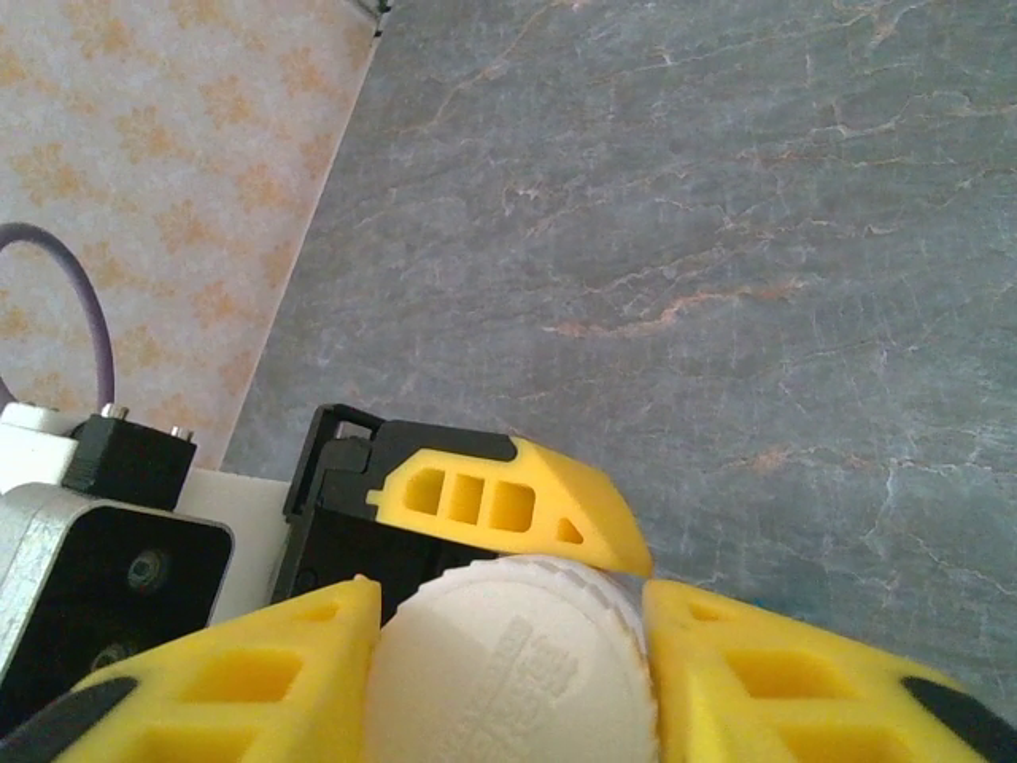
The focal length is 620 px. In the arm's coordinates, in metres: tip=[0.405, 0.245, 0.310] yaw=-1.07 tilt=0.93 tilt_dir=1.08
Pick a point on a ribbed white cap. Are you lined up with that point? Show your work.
Ribbed white cap: at (510, 663)
Spot straight below the gripper: (517, 610)
Gap right in the image ≈ 0.007 m
Gap up in the image ≈ -0.005 m
Image right, in the arm's axes = (cos(yaw), sin(yaw)) = (cos(-1.07), sin(-1.07)) = (0.480, -0.877)
Image up, in the arm's axes = (-sin(yaw), cos(yaw)) = (0.877, 0.480)
Move = gap right · image right + gap up · image up = 0.007 · (0.480, -0.877) + (-0.005) · (0.877, 0.480) = (-0.001, -0.009) m
New position = tip + move = (0.405, 0.245) + (-0.001, -0.009) = (0.404, 0.236) m
Distance to move = √((-0.001)² + (-0.009)²) = 0.009 m
Lined up (within 0.02 m)? 0.009 < 0.02, so yes
